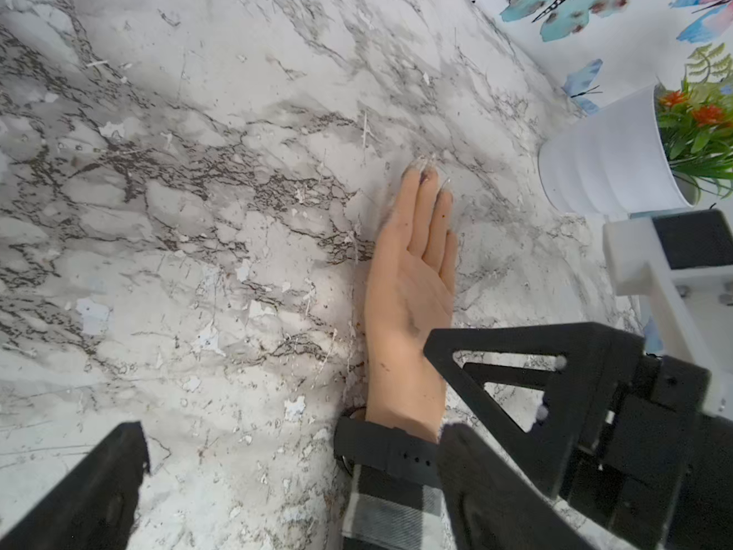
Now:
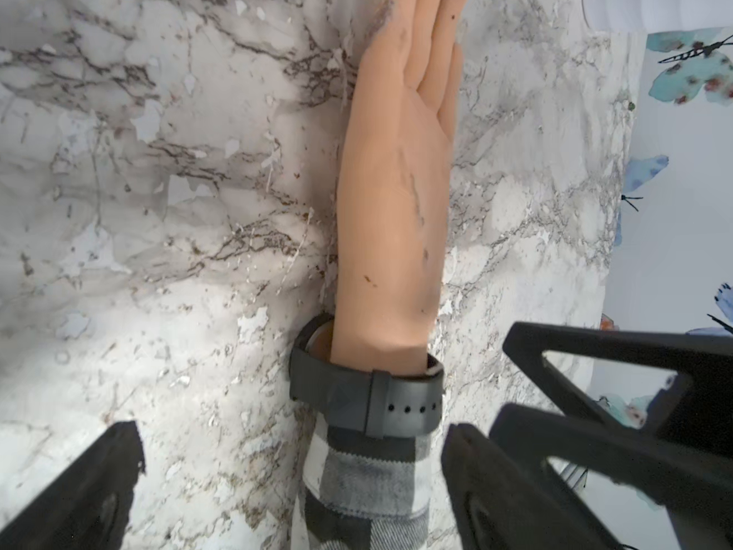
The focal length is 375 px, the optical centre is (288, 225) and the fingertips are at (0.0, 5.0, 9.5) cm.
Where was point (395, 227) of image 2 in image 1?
[395, 329]
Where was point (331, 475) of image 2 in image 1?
[360, 513]
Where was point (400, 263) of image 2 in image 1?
[403, 355]
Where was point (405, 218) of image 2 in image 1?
[401, 325]
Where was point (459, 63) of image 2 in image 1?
[454, 243]
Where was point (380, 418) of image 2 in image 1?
[396, 463]
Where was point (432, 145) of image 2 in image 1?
[432, 290]
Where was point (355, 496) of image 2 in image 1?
[376, 527]
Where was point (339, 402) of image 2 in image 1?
[367, 447]
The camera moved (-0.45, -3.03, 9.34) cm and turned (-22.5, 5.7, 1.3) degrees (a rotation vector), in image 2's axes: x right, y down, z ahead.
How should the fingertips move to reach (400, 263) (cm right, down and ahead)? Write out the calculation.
Same point in image 1: (403, 355)
Lens distortion: small, but non-square pixels can throw off triangulation
Depth ≈ 14.8 cm
Right of the camera = (x − centre x) × depth ÷ focal length = (400 − 288) × 14.8 ÷ 375 = 4.4 cm
Down from the camera = (y − centre y) × depth ÷ focal length = (263 − 225) × 14.8 ÷ 375 = 1.5 cm
From the fingertips = (right, down, depth) − fingertips = (4.4, 1.5, 14.8) − (0.0, 5.0, 9.5) = (4.4, -3.5, 5.3) cm
Between the fingers? no
